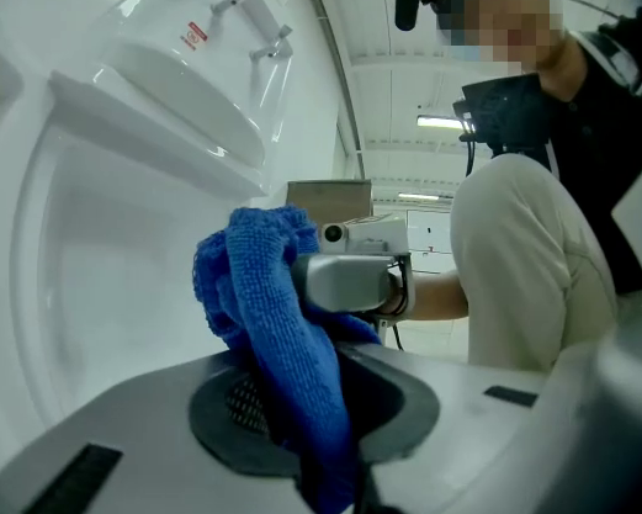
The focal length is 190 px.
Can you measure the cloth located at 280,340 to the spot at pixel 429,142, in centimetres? ~405.2 cm
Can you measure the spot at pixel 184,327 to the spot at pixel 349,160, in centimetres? ~411.6 cm
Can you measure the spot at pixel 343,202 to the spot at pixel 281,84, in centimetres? ~70.8 cm
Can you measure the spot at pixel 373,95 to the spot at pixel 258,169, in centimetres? ~311.9 cm
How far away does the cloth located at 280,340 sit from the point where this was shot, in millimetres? ~68 mm
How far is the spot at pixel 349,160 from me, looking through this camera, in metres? ~3.640 m
